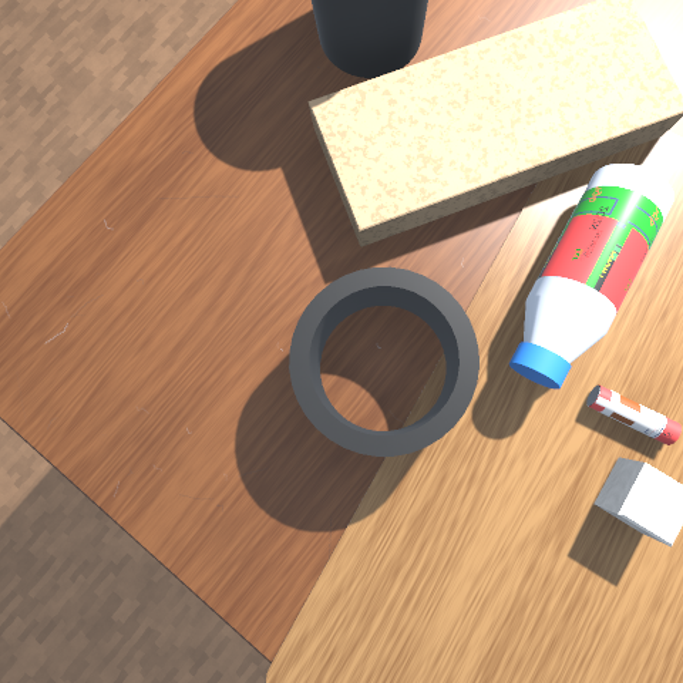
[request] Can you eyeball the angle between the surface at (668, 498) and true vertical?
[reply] approx. 90°
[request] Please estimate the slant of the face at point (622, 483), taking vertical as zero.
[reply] approx. 0°
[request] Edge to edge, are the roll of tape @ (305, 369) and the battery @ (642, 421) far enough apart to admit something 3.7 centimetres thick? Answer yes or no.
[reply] yes
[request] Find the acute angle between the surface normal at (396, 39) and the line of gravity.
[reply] approx. 87°
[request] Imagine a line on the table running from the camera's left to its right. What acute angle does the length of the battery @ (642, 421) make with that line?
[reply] approx. 27°
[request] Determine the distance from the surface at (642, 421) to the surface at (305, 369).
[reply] approx. 19.1 centimetres
